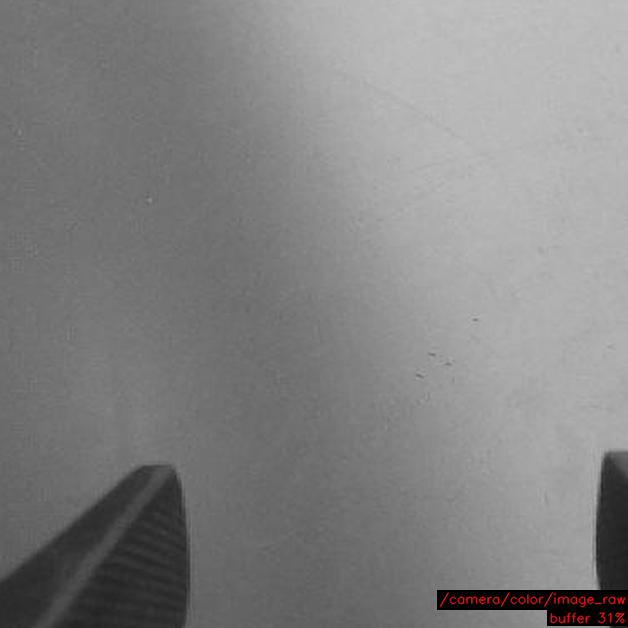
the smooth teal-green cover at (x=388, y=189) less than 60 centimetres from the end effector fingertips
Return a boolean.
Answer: True
